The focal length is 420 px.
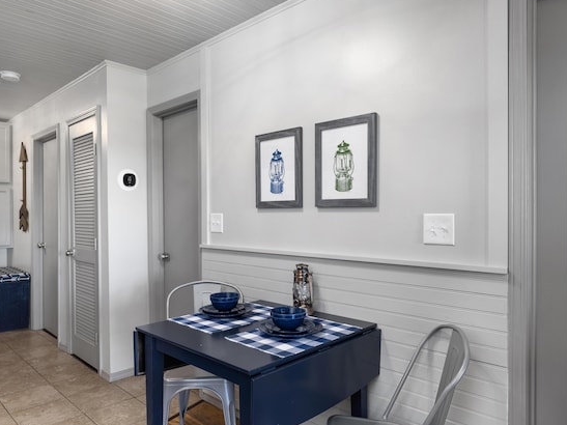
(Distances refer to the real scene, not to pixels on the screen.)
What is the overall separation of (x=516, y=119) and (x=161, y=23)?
6.79ft

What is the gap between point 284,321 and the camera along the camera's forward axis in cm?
169

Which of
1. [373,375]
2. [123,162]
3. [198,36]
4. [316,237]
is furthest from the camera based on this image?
[123,162]

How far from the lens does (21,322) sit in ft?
15.2

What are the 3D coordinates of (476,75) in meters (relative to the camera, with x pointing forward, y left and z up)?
(1.61, -0.74, 0.53)

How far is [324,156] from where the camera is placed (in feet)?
6.96

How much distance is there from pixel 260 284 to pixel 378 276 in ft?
2.70

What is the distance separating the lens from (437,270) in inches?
67.4

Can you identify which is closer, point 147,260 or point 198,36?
point 198,36

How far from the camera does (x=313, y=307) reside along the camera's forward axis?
2162mm

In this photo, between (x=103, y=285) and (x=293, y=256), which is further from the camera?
(x=103, y=285)

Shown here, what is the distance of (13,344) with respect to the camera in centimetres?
407

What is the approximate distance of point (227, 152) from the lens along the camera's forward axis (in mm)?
2703

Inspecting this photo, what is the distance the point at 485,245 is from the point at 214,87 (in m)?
1.96

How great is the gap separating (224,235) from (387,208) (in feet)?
4.01

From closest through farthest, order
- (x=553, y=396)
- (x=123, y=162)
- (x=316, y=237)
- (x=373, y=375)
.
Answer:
(x=553, y=396), (x=373, y=375), (x=316, y=237), (x=123, y=162)

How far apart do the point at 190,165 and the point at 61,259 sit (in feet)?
5.81

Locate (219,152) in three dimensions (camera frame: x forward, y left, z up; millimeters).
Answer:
(2764, 429, 396)

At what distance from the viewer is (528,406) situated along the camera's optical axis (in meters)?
1.53

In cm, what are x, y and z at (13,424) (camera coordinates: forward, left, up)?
(252, 165, -130)

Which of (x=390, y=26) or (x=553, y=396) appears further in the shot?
(x=390, y=26)

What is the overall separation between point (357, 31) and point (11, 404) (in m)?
3.17

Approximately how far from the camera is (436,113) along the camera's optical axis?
172cm
